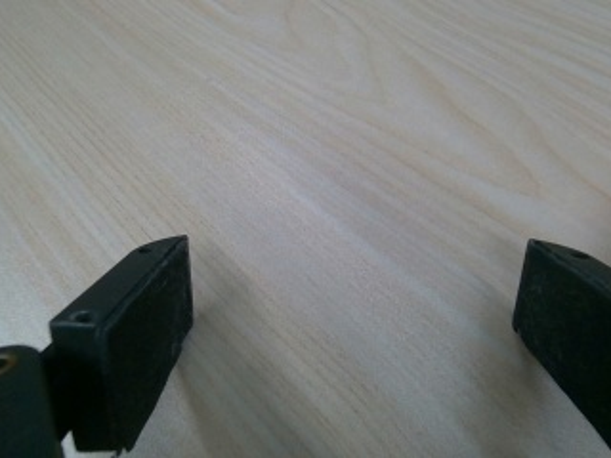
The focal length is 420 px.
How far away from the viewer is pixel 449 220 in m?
0.12

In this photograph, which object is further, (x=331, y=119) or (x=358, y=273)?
(x=331, y=119)

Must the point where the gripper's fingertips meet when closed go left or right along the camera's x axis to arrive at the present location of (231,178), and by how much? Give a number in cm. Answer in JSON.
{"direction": "left", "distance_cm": 3.3}

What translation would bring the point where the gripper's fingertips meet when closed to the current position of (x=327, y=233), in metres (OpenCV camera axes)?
(-0.005, -0.005, 0.003)

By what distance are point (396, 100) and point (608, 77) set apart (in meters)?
0.08

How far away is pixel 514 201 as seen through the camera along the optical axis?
119 mm

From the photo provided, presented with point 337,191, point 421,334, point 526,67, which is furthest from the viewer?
point 526,67

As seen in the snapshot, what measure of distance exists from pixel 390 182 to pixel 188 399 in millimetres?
79

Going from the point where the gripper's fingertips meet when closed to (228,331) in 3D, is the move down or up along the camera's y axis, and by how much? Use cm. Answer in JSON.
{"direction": "down", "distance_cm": 1.9}

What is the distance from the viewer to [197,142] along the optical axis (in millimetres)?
131

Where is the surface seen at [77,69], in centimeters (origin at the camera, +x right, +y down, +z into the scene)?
(-8.1, -5.7, 14.8)

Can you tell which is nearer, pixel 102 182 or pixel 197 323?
pixel 197 323

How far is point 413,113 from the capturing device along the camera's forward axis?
136mm

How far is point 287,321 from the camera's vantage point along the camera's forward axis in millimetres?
103

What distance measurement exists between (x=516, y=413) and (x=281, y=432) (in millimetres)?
53

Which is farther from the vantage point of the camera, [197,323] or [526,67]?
[526,67]

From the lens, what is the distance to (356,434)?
91 millimetres

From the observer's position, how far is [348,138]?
0.13 meters

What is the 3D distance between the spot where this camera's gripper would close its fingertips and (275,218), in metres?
0.02

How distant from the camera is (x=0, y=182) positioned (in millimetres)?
125

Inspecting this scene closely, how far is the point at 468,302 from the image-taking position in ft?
0.34

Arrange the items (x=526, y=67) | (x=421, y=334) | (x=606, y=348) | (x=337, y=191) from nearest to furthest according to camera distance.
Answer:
(x=606, y=348) → (x=421, y=334) → (x=337, y=191) → (x=526, y=67)

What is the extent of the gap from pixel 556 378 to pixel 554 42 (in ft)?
0.43

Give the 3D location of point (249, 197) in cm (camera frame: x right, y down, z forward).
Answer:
(-1.6, -0.9, 12.1)

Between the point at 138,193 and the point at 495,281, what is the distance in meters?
0.10

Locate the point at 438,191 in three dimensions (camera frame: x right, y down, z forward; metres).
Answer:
(0.039, -0.011, 0.121)

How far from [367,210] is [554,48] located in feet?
0.34
